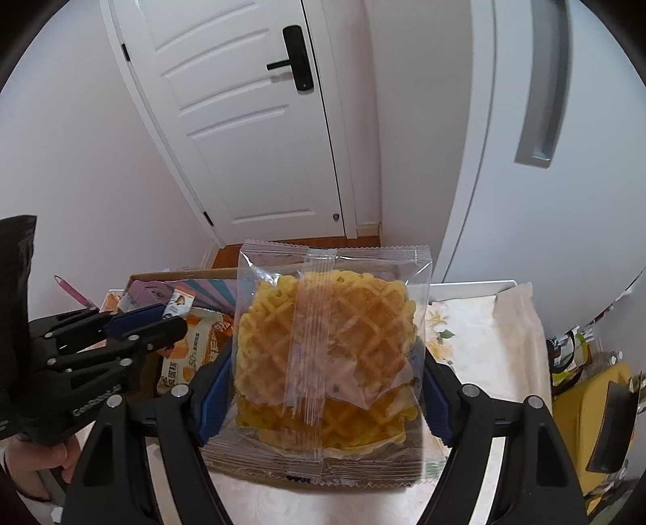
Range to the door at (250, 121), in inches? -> I'd estimate 33 inches.
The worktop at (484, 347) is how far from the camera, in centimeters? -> It's 23 centimeters away.
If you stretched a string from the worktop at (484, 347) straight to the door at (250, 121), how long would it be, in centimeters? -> ~104 centimeters
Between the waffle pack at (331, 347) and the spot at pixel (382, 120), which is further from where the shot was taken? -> I think the spot at pixel (382, 120).
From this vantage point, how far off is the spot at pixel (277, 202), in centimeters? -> I'd estimate 120 centimeters.
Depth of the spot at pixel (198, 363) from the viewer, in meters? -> Somewhere near 0.23 meters.
